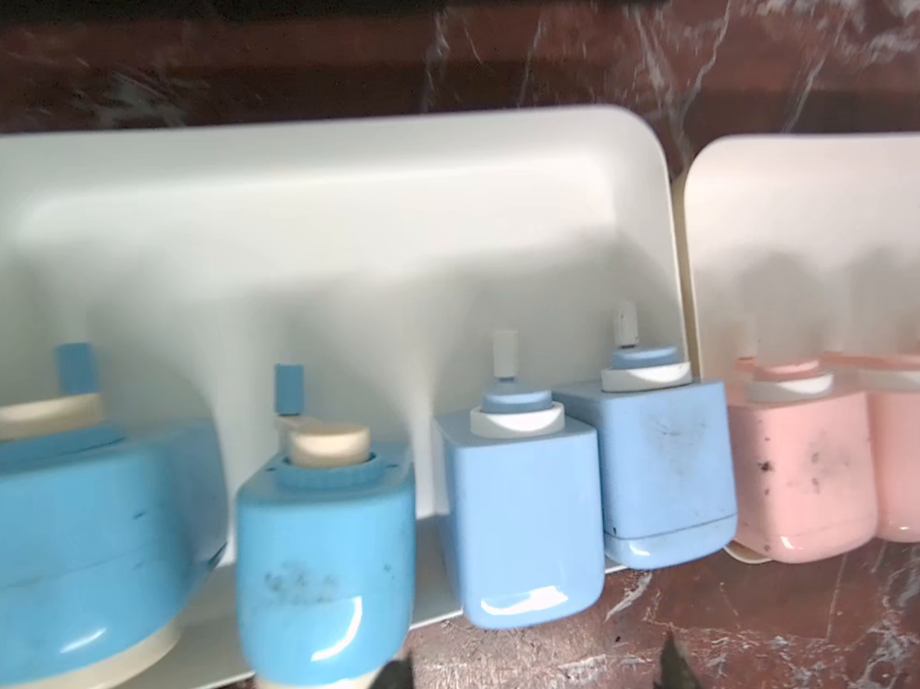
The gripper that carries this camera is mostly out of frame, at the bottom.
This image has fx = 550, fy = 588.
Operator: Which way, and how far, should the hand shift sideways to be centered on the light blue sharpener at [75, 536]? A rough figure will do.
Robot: Left: 5 inches.
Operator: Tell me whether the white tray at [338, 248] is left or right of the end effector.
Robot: Left.
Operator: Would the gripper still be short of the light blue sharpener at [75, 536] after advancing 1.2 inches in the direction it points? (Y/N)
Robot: Y.
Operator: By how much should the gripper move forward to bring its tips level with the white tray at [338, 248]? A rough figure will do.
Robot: 7 inches.
